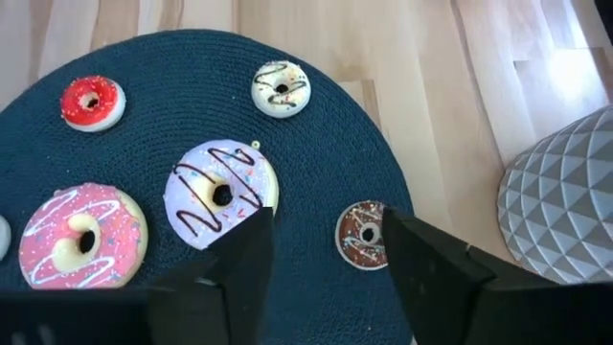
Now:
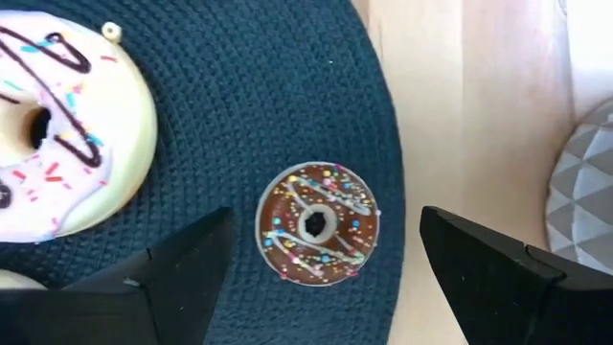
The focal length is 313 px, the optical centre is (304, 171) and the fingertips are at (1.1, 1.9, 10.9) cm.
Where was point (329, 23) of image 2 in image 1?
[360, 130]
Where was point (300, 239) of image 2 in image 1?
[361, 241]
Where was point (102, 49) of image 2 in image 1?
[257, 153]
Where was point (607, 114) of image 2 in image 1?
[516, 163]
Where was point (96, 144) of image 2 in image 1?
[260, 198]
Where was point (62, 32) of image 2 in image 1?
[241, 147]
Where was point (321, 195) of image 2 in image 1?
[370, 217]
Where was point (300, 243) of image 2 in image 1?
[362, 243]
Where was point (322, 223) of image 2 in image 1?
[371, 234]
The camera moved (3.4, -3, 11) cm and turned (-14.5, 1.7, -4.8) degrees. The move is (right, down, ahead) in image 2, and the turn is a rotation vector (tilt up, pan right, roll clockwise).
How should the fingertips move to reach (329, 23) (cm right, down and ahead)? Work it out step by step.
In image 1: (360, 130)
Lens distortion: small
With the camera's turn undone = (360, 130) rotated by (14.5, -1.7, 4.8) degrees = (361, 50)
Disparity in x = 361 - 329 = 32 px
Pixels from centre = 361 - 304 = 57 px
Depth = (focal length · move right - pixels from centre · move ahead) / disparity = (313 · 3.4 - 57 · 11) / 32 = (1064.2 - 627) / 32 = 437.2 / 32 = 13.7 cm
Right of the camera = (x - centre x) · depth / focal length = (329 - 304) · 13.7 / 313 = 1.1 cm
Down from the camera = (y - centre y) · depth / focal length = (23 - 171) · 13.7 / 313 = -6.5 cm
From the fingertips = (right, down, depth) - fingertips = (1.1, -6.5, 13.7) - (1.1, 1.9, 10.9) = (0.0, -8.4, 2.8) cm
Between the fingers? no
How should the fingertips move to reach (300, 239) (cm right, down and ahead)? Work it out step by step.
In image 1: (361, 241)
Lens distortion: small
With the camera's turn undone = (361, 241) rotated by (14.5, -1.7, 4.8) degrees = (348, 165)
Disparity in y = 165 - 239 = -74 px
Pixels from centre = 165 - 171 = -6 px
Depth = (focal length · move down - pixels from centre · move ahead) / disparity = (313 · (-3) - (-6) · 11) / (-74) = (-939 - (-66)) / (-74) = -873 / (-74) = 11.8 cm
Right of the camera = (x - centre x) · depth / focal length = (300 - 304) · 11.8 / 313 = -0.2 cm
Down from the camera = (y - centre y) · depth / focal length = (239 - 171) · 11.8 / 313 = 2.6 cm
From the fingertips = (right, down, depth) - fingertips = (-0.2, 2.6, 11.8) - (1.1, 1.9, 10.9) = (-1.3, 0.7, 0.9) cm
Between the fingers? maybe
